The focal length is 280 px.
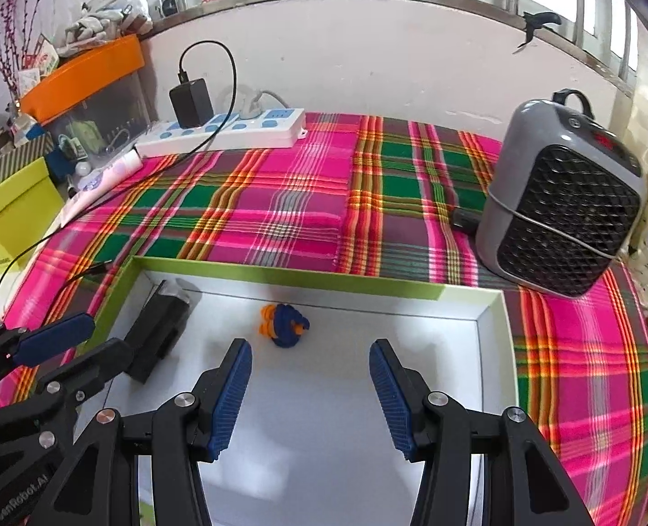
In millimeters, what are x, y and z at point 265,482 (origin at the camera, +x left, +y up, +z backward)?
(28, -112, -108)

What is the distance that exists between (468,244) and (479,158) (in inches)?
6.68

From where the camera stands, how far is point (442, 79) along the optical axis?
1.125 ft

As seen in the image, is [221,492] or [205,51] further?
[205,51]

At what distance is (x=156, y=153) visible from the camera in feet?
1.082

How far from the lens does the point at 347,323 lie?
164 millimetres

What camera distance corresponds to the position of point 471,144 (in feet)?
1.051

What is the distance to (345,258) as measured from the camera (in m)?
0.199

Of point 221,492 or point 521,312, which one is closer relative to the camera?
point 221,492

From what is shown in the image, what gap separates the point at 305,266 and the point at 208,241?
8.6cm

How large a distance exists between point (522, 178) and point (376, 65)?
0.348 metres

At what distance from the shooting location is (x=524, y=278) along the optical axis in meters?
0.160

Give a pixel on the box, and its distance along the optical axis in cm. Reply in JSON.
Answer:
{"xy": [498, 348], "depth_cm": 12.5}

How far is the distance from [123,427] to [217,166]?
0.958 feet

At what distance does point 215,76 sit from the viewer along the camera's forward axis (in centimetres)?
39.8

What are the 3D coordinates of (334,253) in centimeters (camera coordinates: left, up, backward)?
(-0.7, 0.7, -20.3)

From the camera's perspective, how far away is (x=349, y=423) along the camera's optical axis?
5.05 inches
